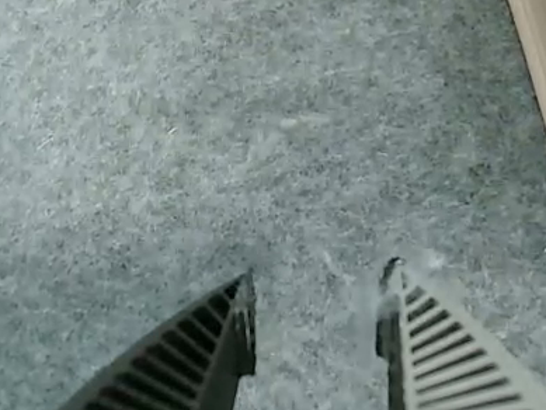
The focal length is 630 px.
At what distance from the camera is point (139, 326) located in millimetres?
186

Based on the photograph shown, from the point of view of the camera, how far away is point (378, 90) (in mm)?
198

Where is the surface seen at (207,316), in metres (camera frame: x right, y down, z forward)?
(-0.013, 0.022, 0.124)

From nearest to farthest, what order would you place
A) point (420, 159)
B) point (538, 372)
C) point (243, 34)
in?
point (538, 372), point (420, 159), point (243, 34)

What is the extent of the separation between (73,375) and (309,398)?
0.068 metres

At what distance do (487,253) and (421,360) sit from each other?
0.288 ft

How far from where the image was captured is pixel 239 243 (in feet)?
0.621

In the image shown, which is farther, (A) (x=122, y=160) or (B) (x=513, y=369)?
(A) (x=122, y=160)

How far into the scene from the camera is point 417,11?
0.204 m

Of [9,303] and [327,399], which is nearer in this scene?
[327,399]

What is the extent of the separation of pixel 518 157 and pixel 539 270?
0.034m

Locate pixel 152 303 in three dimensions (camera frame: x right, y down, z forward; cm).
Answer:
(-3.5, 2.9, 18.7)

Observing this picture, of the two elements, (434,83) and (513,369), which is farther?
(434,83)

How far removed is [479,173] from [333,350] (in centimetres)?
6.7

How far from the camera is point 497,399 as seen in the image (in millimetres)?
90

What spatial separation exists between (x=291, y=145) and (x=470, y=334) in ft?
0.338

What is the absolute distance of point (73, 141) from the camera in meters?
0.206

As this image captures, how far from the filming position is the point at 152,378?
0.103 meters

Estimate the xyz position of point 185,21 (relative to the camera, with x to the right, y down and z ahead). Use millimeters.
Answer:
(-29, -62, 214)

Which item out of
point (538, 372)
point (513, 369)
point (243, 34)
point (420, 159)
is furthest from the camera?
point (243, 34)

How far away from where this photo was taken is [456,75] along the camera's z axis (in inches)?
7.70

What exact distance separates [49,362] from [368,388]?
9.2 centimetres

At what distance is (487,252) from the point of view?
0.179 m
